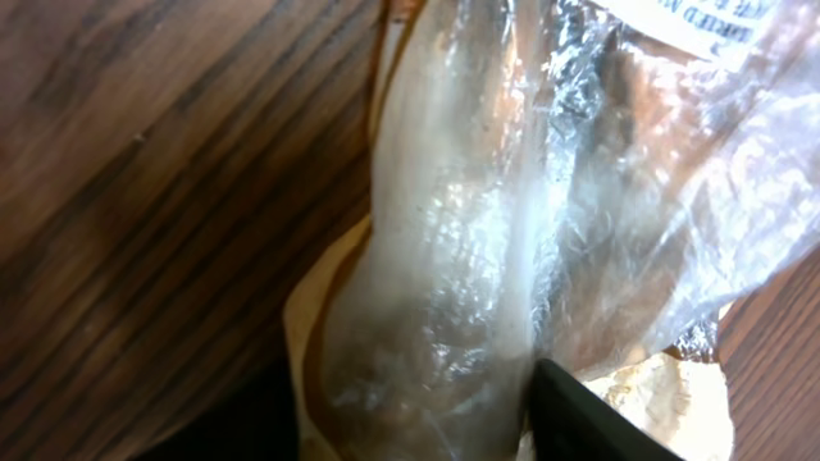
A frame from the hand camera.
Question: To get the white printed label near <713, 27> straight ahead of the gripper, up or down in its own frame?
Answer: up

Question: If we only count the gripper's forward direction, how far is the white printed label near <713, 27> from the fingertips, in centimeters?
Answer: 3.9 cm

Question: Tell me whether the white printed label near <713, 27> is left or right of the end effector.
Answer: right

